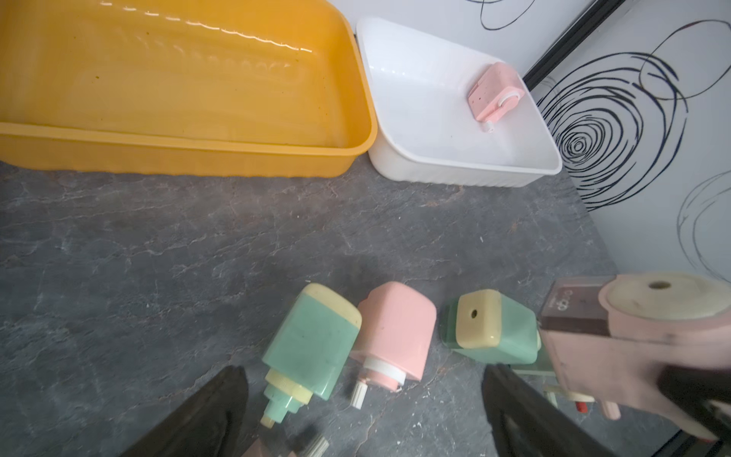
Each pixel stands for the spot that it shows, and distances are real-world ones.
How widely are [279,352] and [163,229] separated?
0.169 metres

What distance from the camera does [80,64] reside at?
0.870ft

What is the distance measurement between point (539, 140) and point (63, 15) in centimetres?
67.2

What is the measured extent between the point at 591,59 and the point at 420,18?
419 mm

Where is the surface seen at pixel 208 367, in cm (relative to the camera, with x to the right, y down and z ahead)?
(-13.1, 10.8, 21.7)

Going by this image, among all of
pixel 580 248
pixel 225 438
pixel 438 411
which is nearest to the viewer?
pixel 225 438

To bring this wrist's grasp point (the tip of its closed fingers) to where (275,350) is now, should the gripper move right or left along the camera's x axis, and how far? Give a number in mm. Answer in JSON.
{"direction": "left", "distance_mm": 59}

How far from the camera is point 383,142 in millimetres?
305

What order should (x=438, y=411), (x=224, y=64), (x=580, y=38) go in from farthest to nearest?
(x=580, y=38), (x=224, y=64), (x=438, y=411)

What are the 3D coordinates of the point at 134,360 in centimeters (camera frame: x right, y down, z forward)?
(-18.0, 9.6, 20.1)

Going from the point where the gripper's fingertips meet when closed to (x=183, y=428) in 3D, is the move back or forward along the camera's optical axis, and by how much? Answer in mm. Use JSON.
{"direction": "back", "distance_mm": 29}

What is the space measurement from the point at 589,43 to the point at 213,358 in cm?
90.3

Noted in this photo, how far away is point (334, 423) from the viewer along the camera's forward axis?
0.236 metres

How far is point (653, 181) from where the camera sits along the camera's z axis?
1.653 ft

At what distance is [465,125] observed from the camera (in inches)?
19.11

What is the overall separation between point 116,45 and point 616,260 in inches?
36.09

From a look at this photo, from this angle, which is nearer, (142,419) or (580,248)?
(142,419)

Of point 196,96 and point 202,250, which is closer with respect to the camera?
point 202,250

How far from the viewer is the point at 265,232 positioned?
27.7 cm

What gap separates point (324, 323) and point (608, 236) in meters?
0.696

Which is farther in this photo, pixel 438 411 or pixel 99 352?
pixel 438 411

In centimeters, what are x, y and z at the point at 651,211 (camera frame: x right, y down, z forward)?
(57.8, -3.6, 50.8)

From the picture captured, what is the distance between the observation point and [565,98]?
0.635 m

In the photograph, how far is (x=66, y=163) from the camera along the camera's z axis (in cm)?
20.8

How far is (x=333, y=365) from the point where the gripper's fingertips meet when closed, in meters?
0.096

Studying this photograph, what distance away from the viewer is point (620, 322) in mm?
145

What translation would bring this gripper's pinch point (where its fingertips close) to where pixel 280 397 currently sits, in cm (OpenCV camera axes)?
(-5.5, 5.3, 7.4)
